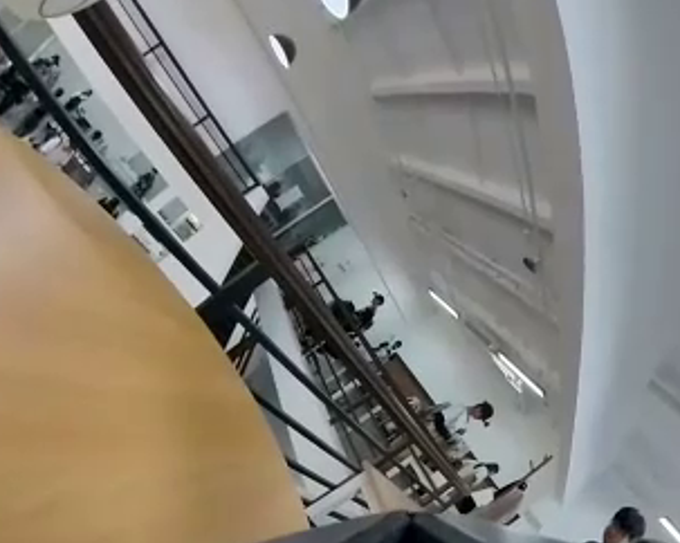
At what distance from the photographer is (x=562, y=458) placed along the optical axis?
287.2 cm

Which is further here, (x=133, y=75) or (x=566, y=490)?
(x=566, y=490)

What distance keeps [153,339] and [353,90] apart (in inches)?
225.82

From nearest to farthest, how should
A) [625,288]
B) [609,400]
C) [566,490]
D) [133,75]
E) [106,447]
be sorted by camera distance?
[106,447]
[133,75]
[625,288]
[609,400]
[566,490]

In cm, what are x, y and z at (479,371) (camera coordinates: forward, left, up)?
(516.3, -231.3, -162.2)

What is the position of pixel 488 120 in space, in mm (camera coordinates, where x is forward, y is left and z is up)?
(3439, -1526, 1701)

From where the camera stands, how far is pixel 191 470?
1.362ft

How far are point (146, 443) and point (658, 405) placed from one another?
4426 mm

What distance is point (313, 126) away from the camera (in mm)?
5564

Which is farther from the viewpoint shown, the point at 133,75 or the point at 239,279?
the point at 239,279

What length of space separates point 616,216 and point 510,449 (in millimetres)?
4407

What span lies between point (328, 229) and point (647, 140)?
211.98 inches

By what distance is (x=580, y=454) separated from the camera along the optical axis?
2725mm

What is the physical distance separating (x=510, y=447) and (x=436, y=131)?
4.83 metres

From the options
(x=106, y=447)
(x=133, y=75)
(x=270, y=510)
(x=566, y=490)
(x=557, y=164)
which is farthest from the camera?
(x=566, y=490)

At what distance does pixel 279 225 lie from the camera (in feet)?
20.65

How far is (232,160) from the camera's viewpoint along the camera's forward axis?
5.63 meters

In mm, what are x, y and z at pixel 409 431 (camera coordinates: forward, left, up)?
(1568, -343, -813)

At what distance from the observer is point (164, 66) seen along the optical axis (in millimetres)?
4755

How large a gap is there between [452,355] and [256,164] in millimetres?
4565

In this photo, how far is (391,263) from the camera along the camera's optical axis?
6314mm

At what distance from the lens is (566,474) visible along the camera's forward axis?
9.608 ft

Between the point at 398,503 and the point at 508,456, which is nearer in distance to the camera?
the point at 398,503
